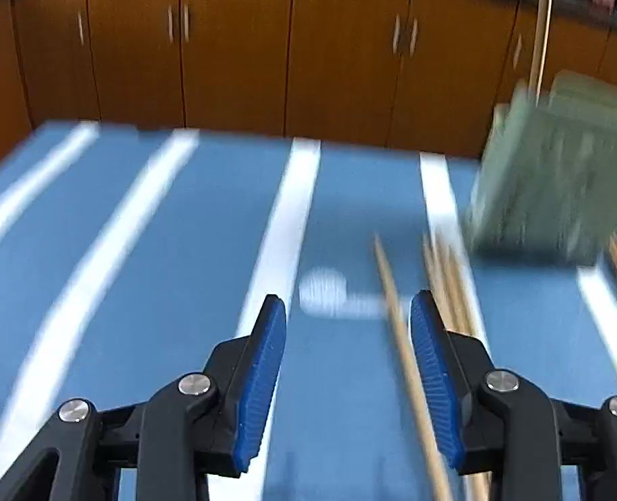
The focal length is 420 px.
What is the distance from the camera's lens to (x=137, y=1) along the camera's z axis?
1.131m

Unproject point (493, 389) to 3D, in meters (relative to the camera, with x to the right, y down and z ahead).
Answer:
(0.036, 0.029, 0.074)

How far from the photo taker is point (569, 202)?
0.258m

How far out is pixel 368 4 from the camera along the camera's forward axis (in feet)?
3.698

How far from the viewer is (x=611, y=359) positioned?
0.779ft

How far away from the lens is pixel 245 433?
7.4 cm

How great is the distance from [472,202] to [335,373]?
0.593ft

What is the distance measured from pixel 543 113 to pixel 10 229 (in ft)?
1.393

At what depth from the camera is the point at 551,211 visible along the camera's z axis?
0.877 ft

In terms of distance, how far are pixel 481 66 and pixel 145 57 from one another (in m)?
1.185

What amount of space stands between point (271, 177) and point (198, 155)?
8.5 centimetres

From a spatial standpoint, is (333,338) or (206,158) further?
(206,158)

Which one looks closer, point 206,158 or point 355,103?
point 206,158

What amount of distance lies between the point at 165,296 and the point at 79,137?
272 mm

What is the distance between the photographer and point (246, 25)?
119.6cm

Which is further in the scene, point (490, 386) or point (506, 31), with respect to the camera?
point (506, 31)

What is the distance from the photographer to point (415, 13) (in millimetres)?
1133

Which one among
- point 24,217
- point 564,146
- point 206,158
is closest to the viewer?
point 564,146

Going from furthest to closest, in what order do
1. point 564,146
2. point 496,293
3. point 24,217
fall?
point 24,217 → point 496,293 → point 564,146

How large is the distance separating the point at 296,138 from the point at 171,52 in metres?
0.558

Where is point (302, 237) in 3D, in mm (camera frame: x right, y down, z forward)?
(-4, -10, 325)

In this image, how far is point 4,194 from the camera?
13.08 inches

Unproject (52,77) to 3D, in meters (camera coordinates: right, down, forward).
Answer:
(-1.045, -0.642, 1.319)
